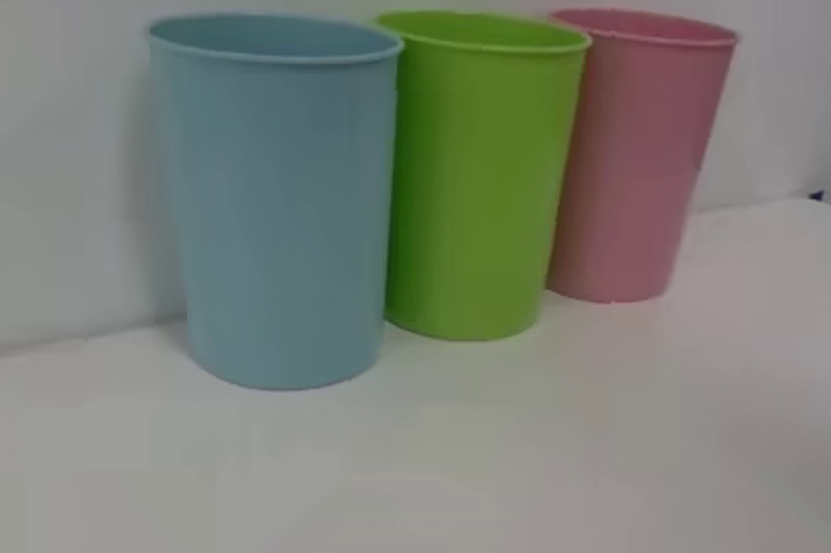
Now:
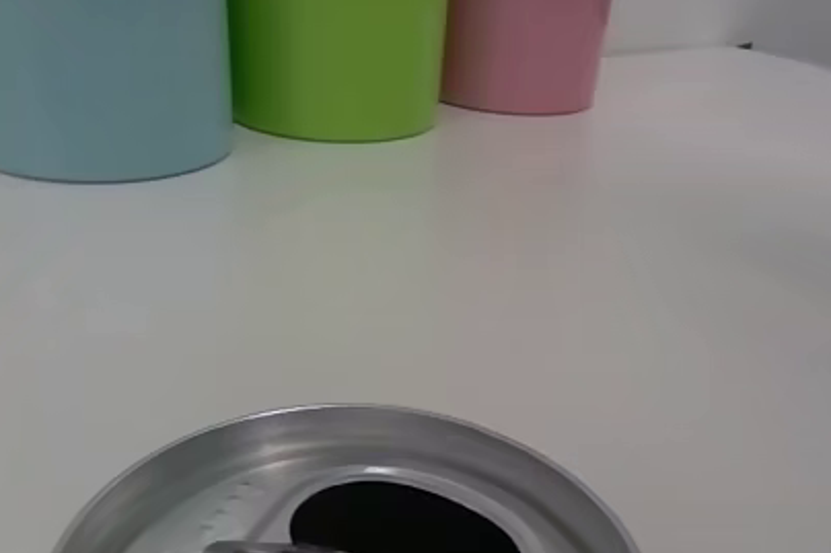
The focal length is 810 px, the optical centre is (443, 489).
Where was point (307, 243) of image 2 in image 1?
[447, 457]
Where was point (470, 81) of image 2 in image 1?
[571, 274]
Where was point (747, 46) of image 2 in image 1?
[819, 196]
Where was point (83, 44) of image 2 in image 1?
[294, 303]
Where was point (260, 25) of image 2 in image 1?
[412, 257]
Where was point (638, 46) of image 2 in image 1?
[719, 205]
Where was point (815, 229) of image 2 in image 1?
out of view
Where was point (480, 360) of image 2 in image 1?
out of view
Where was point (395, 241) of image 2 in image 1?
[511, 455]
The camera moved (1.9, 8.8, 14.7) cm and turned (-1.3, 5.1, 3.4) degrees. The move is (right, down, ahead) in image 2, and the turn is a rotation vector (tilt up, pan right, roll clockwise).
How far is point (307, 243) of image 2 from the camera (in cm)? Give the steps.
Same point in image 1: (447, 457)
Lens distortion: small
Corrected for the turn = (447, 457) rotated by (1.3, -5.1, -3.4) degrees = (372, 440)
Parallax in y = 440 - 243 = 197 px
Pixels from centre = 440 - 489 = -49 px
Depth = (focal length * move down - pixels from centre * move ahead) / parallax = (810 * 8.8 - (-49) * 14.7) / 197 = (7128 - (-720.3)) / 197 = 7848.3 / 197 = 39.8 cm
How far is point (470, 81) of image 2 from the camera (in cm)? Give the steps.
Same point in image 1: (571, 274)
Lens distortion: small
Corrected for the turn = (571, 274) rotated by (1.3, -5.1, -3.4) degrees = (485, 251)
Parallax in y = 251 - 81 = 170 px
Pixels from centre = 251 - 489 = -238 px
Depth = (focal length * move down - pixels from centre * move ahead) / parallax = (810 * 8.8 - (-238) * 14.7) / 170 = (7128 - (-3498.6)) / 170 = 10626.6 / 170 = 62.5 cm
